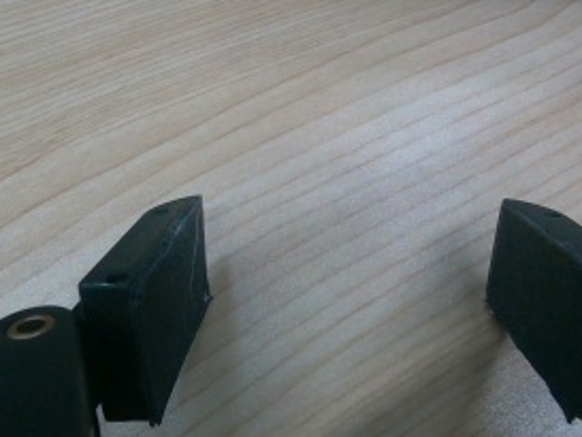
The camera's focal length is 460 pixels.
How much distance separates the camera from point column 184, row 103?
A) 13.2 centimetres
B) 26.2 centimetres
Answer:
A
Give me the depth of point column 453, row 192.
A) 11.6 centimetres
B) 5.5 centimetres
C) 24.8 centimetres
Answer:
A
Checking: how far is point column 566, row 56 from point column 433, row 190?
A) 10.5 centimetres
B) 6.7 centimetres
Answer:
B
